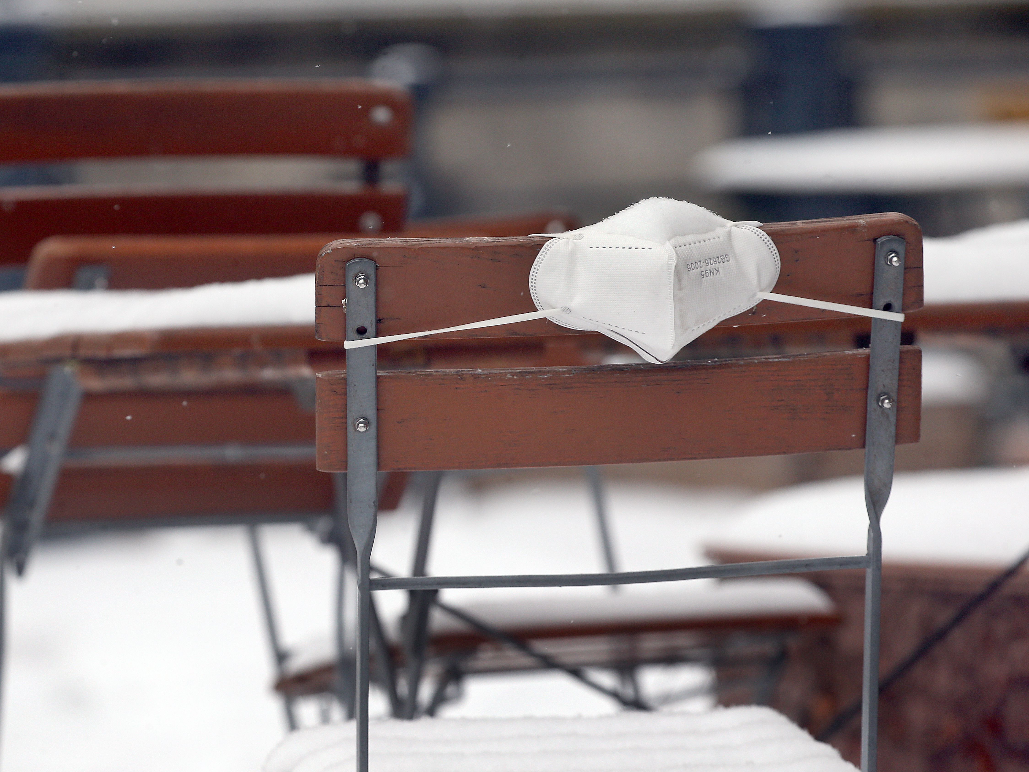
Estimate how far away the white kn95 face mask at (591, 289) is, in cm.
438.9
